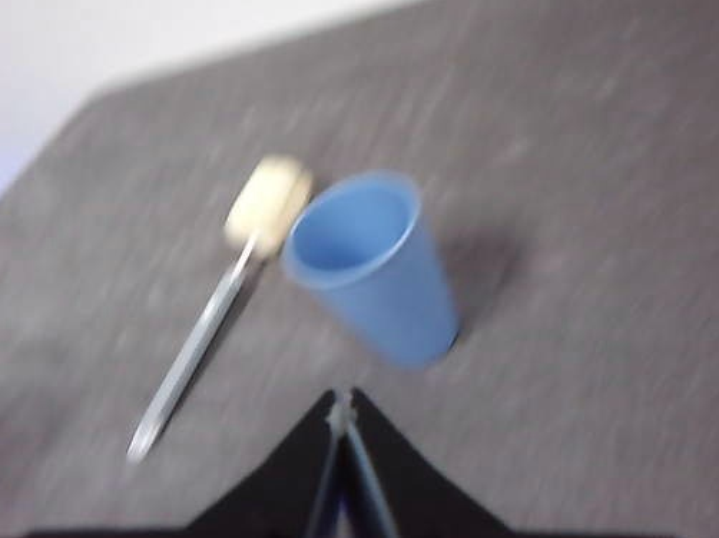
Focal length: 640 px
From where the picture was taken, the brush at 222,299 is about 515 mm away.
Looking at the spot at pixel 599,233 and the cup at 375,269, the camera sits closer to the cup at 375,269.
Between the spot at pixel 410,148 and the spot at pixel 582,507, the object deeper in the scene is the spot at pixel 410,148.
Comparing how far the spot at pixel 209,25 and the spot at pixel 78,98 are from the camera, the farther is the spot at pixel 78,98.
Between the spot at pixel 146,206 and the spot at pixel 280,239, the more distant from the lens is the spot at pixel 146,206.
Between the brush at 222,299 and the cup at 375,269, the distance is 224 mm.
